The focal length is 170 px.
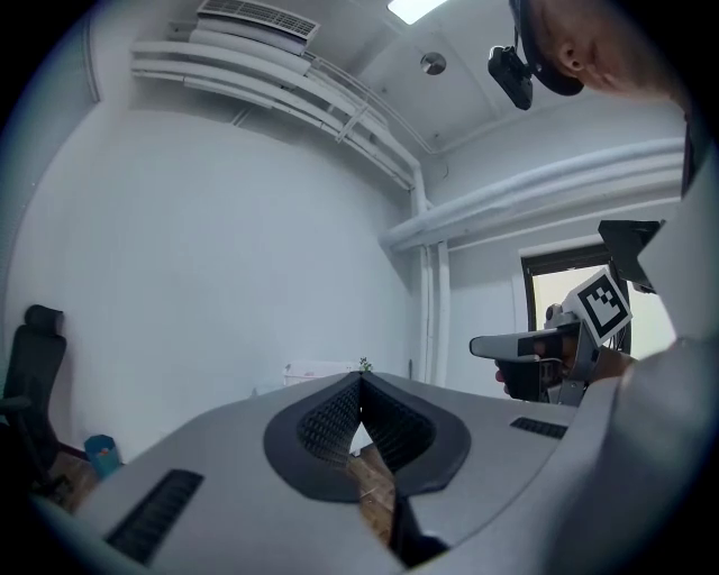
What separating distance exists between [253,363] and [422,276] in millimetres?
1545

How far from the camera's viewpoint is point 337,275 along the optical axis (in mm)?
1350

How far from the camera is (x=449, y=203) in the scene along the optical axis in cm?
106.3

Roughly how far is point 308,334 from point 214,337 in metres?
0.60

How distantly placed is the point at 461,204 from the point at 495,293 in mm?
778

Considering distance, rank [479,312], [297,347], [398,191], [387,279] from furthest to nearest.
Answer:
[398,191], [387,279], [479,312], [297,347]

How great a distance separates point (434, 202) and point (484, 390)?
187.5 cm

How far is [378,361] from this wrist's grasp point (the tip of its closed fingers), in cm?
152.9

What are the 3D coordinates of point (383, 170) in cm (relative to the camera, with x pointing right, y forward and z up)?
(30.2, 153.2, 124.1)

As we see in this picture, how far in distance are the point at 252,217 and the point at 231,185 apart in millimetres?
288

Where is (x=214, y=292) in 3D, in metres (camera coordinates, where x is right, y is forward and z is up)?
(-0.819, 0.826, -0.017)

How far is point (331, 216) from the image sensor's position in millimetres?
1386

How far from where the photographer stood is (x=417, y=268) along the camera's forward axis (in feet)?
6.15

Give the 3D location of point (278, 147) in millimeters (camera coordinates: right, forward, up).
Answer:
(-654, 1129, 1219)

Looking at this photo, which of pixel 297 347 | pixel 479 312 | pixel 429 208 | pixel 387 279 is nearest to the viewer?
pixel 297 347

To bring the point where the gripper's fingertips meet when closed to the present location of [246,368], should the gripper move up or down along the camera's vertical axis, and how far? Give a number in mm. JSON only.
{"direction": "down", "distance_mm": 430}

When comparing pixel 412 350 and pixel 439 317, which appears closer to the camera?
pixel 439 317

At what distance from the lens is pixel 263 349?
957 mm

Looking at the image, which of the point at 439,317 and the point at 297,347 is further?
the point at 439,317

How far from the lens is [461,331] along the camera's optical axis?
4.389ft

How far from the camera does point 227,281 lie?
0.88m

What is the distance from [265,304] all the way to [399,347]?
134.0cm

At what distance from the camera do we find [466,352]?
4.150 ft

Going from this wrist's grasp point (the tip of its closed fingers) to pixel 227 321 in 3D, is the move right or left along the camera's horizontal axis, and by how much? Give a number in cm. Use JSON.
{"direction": "left", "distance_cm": 75.3}

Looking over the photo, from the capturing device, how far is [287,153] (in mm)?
1177

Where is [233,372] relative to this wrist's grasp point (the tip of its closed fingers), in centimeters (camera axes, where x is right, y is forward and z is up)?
(-72.9, 71.5, -43.9)
